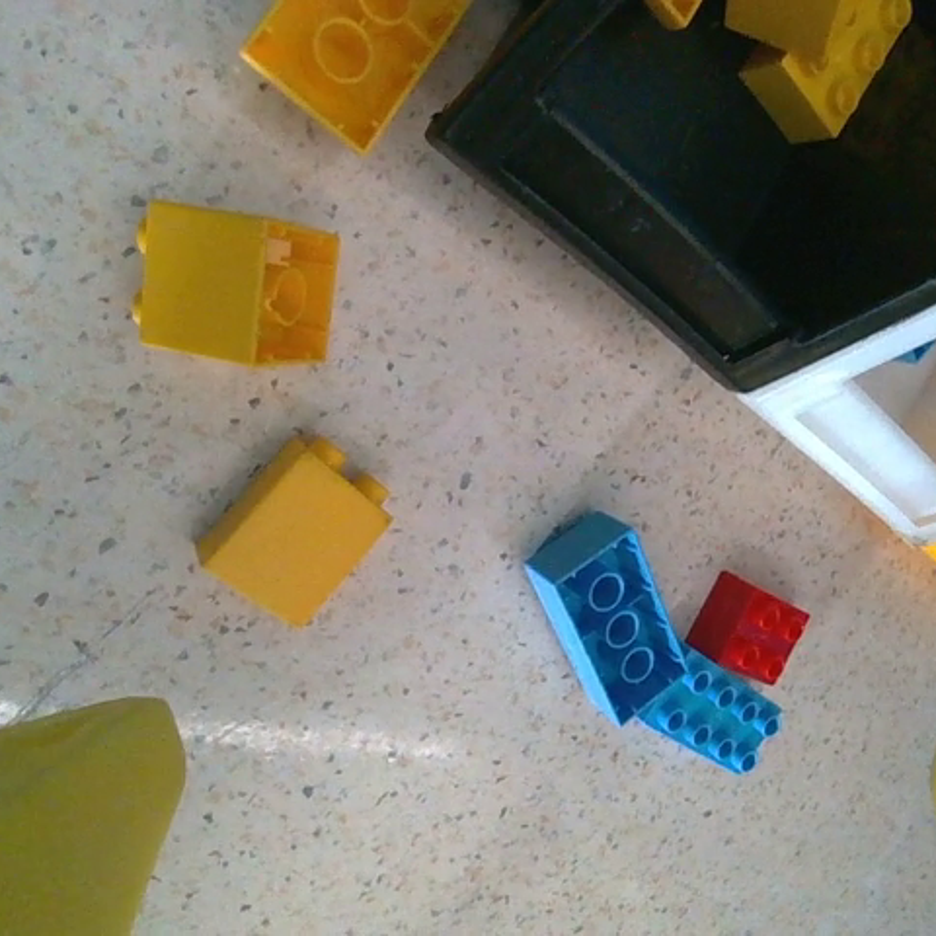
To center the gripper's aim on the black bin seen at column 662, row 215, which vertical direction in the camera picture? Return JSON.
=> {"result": "up"}
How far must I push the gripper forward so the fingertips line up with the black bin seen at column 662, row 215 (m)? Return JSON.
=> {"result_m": 0.126}
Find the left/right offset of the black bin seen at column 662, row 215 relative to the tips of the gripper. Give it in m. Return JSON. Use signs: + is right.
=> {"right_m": 0.025}
